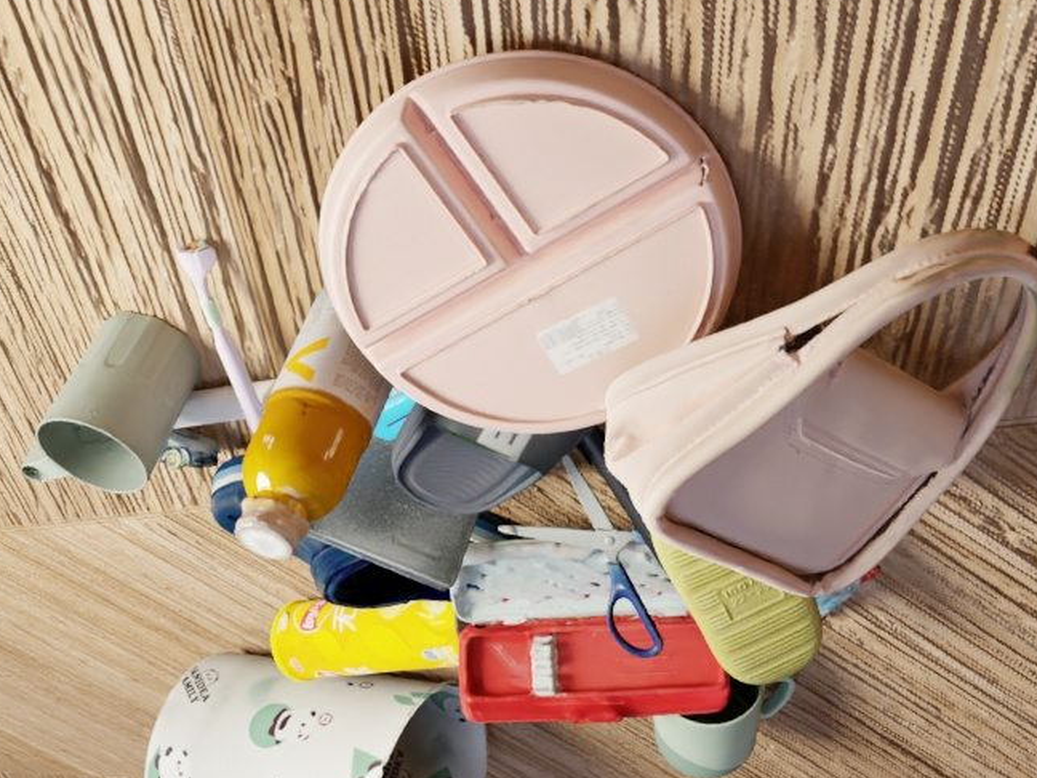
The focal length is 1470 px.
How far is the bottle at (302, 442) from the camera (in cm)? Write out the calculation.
Edges: (352, 341), (250, 551)
Physical size across the view: about 14.3 cm
Size in pixels = sqrt((352 - 250)^2 + (551 - 341)^2) = 233 px
Depth = focal length * physical size / size in pixels = 1470 * 14.3 / 233 = 90.2 cm
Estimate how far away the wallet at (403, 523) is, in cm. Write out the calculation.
Edges: (311, 525), (452, 584)
Physical size across the view: about 10.8 cm
Size in pixels = sqrt((452 - 311)^2 + (584 - 525)^2) = 153 px
Depth = focal length * physical size / size in pixels = 1470 * 10.8 / 153 = 103.8 cm
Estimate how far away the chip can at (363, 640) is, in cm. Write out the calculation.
Edges: (270, 642), (456, 629)
Physical size across the view: about 15.7 cm
Size in pixels = sqrt((456 - 270)^2 + (642 - 629)^2) = 186 px
Depth = focal length * physical size / size in pixels = 1470 * 15.7 / 186 = 124.1 cm
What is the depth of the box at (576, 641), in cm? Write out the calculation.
Edges: (458, 680), (729, 680)
Physical size across the view: about 19.9 cm
Size in pixels = 729 - 458 = 271 px
Depth = focal length * physical size / size in pixels = 1470 * 19.9 / 271 = 107.9 cm
